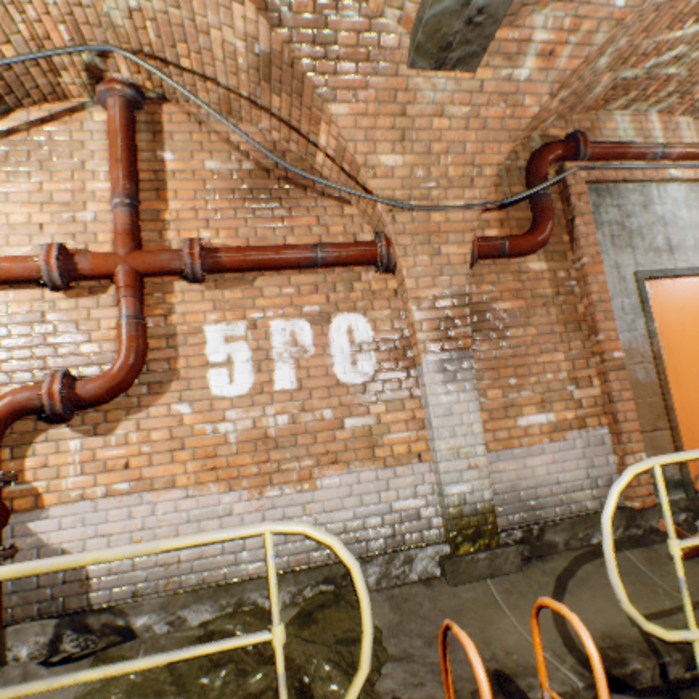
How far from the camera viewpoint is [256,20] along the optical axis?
3.57 metres

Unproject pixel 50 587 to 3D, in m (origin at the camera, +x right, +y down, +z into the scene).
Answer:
(-2.09, 1.68, 3.82)

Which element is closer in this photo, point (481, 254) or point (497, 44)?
point (497, 44)

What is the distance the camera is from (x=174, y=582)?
3925mm

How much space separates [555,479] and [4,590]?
433 centimetres

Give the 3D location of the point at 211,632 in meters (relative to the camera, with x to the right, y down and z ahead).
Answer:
(-0.90, 1.88, 3.49)

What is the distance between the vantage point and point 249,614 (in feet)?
11.9

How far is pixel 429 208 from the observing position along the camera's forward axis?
14.2 ft

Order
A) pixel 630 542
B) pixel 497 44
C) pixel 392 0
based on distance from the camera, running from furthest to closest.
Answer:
pixel 630 542 > pixel 497 44 > pixel 392 0

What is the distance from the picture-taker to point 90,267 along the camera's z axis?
4142 mm

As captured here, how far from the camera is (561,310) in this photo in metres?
4.84

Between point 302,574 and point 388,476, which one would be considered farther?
point 388,476

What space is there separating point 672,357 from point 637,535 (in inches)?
70.2

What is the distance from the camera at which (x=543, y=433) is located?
15.0 ft

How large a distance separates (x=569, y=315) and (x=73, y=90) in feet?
15.7

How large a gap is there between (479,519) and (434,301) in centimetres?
187

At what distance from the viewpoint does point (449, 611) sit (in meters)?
3.68

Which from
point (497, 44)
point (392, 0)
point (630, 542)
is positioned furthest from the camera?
point (630, 542)

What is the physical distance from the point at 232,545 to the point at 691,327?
479 cm

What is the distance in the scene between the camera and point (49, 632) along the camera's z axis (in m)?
3.68

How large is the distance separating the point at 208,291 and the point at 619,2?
392 centimetres

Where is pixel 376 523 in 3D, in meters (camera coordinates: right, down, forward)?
(0.24, 1.42, 4.20)
